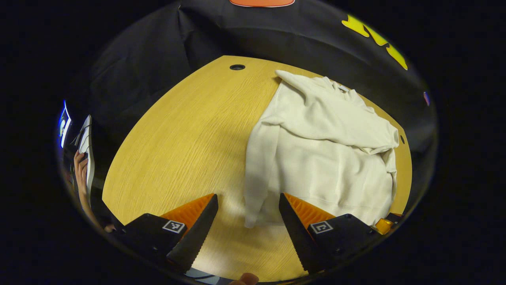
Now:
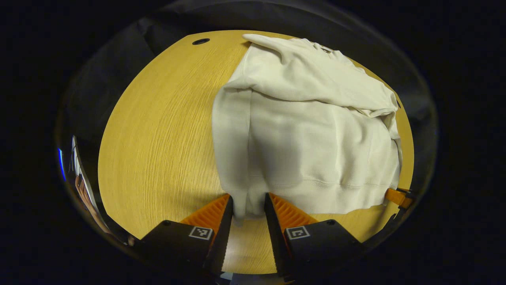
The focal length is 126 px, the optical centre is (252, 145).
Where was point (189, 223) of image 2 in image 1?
on the gripper
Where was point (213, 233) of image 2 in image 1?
on the gripper
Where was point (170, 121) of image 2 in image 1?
moved
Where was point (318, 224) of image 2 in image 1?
on the gripper
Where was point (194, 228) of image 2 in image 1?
on the gripper
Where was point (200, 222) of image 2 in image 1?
on the gripper
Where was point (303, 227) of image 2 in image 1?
on the gripper
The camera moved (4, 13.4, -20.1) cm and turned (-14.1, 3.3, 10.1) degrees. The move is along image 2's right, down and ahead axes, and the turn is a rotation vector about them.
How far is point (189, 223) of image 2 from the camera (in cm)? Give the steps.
In image 1: it moves with the camera, so can't triangulate
Depth by eye ≈ 7.6 cm
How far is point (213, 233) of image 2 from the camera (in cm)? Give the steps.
In image 1: it moves with the camera, so can't triangulate
Depth by eye ≈ 6.4 cm
